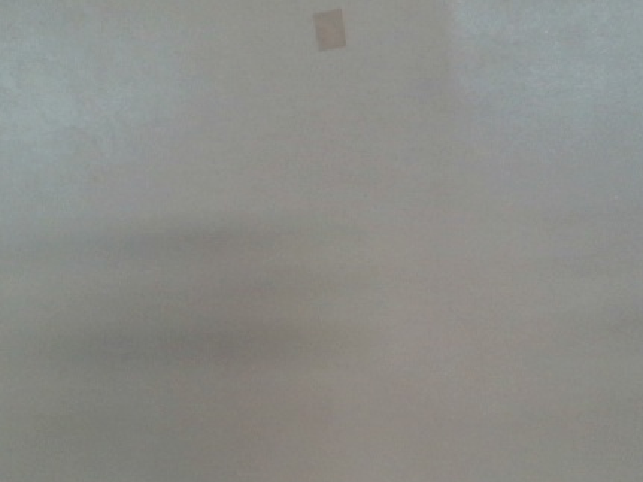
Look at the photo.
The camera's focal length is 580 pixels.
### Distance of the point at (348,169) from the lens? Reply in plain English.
Depth: 51.5cm.

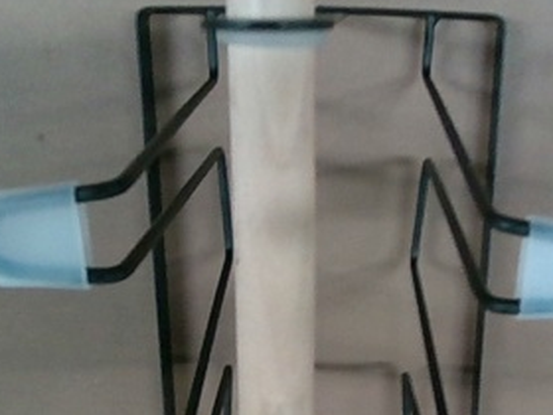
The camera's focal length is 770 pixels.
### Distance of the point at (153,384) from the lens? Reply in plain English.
Depth: 32.8cm.

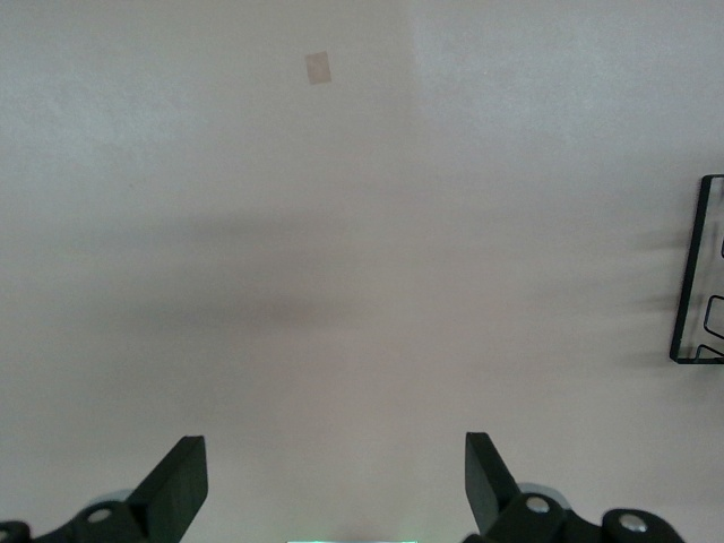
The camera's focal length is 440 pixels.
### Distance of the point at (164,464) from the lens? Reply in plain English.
Depth: 12.8cm.

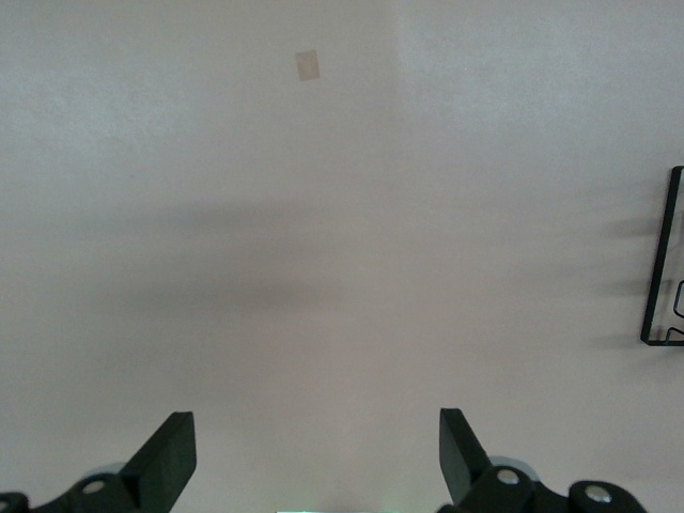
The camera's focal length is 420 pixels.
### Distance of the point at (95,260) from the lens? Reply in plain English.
Depth: 54.0cm.

